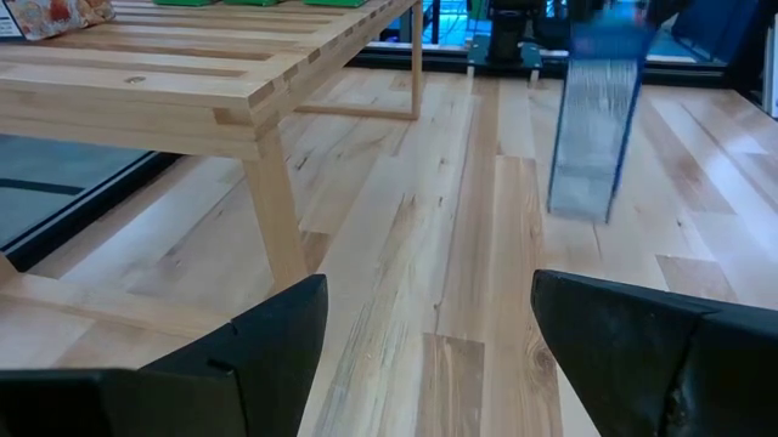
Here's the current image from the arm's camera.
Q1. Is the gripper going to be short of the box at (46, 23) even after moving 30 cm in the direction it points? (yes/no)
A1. No.

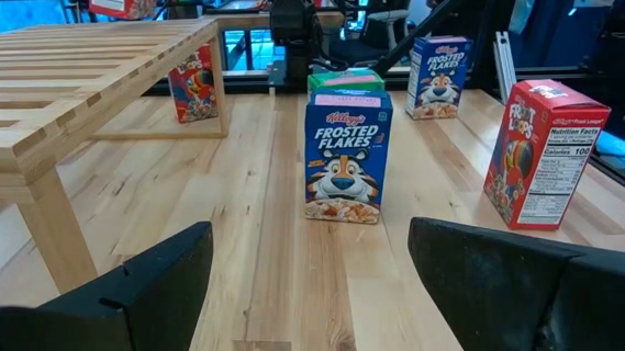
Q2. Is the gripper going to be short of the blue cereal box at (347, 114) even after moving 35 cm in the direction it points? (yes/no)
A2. No.

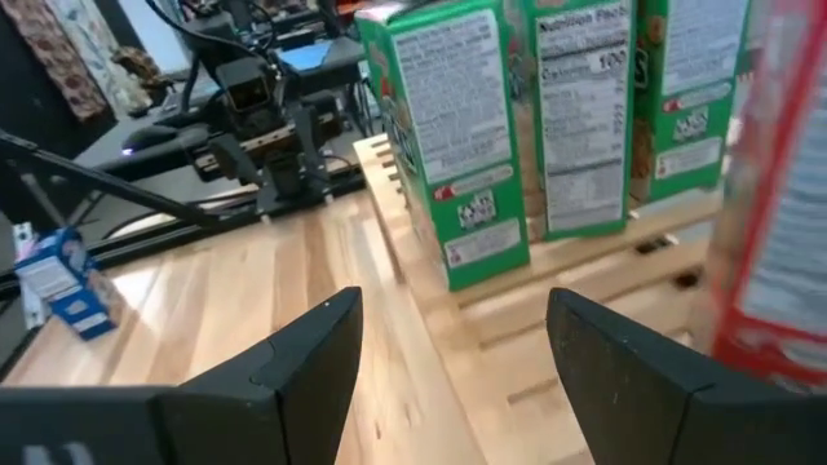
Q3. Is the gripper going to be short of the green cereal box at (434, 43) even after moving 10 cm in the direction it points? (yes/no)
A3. No.

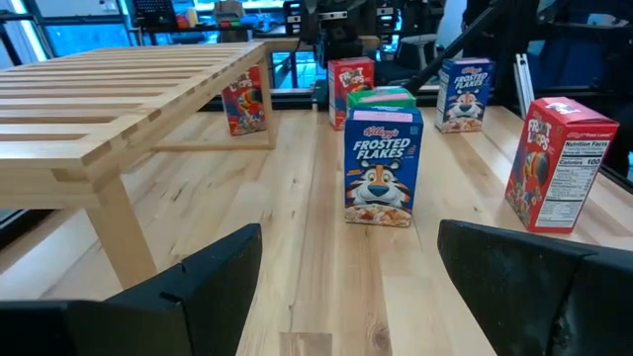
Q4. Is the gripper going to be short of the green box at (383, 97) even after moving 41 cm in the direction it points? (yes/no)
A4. No.

